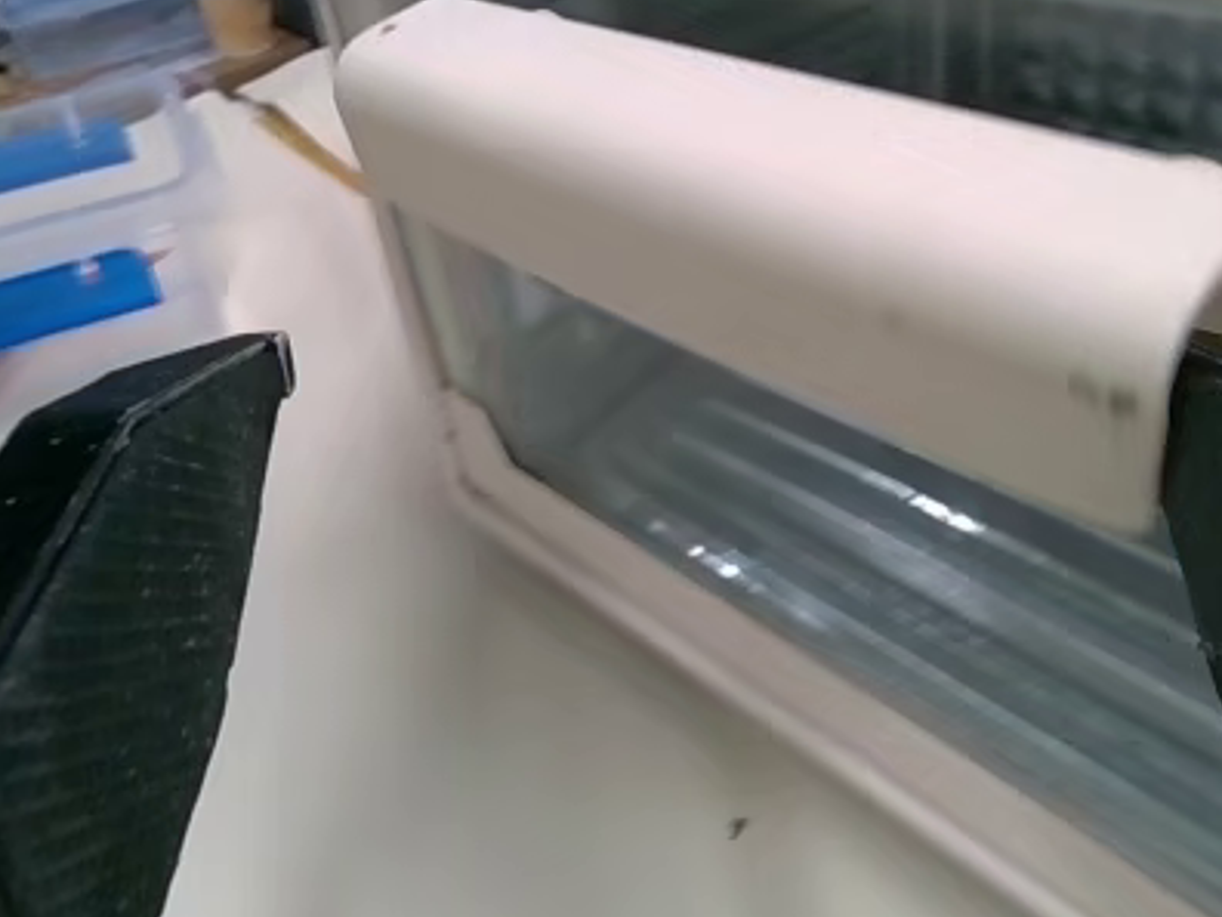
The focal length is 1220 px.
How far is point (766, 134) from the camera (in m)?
0.126
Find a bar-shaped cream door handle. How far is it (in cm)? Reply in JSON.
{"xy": [797, 239], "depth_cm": 11.6}
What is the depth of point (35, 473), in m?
0.071
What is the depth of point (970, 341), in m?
0.101
